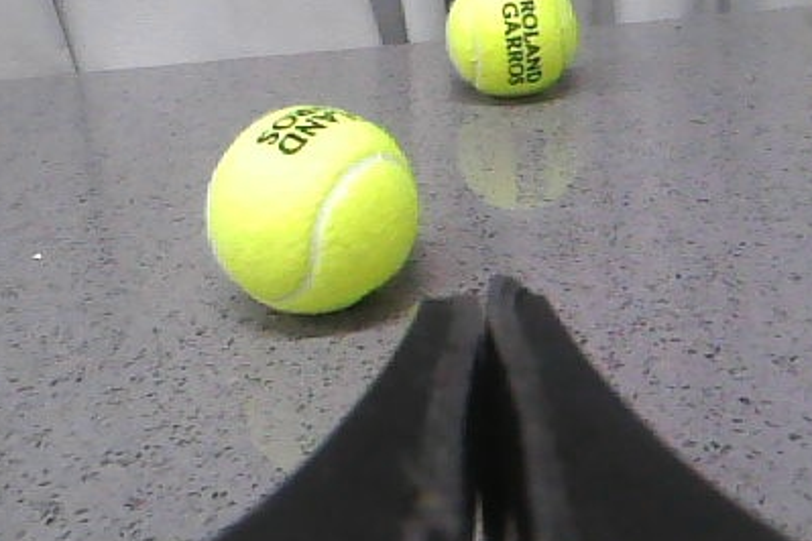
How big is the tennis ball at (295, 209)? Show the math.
Physical span ≈ 6.7 cm
Edges: (206, 209), (418, 209)
Span in the image = 418 - 206 = 212 px
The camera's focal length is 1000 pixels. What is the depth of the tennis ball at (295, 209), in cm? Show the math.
Distance from the camera = focal length × physical span / span in the image = 1000 × 6.7 / 212 = 31.6 cm
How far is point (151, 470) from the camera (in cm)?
26.6
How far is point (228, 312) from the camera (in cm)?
34.2
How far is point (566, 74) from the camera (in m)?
0.569
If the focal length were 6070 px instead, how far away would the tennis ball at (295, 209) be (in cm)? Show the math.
Distance from the camera = focal length × physical span / span in the image = 6070 × 6.7 / 212 = 191.8 cm
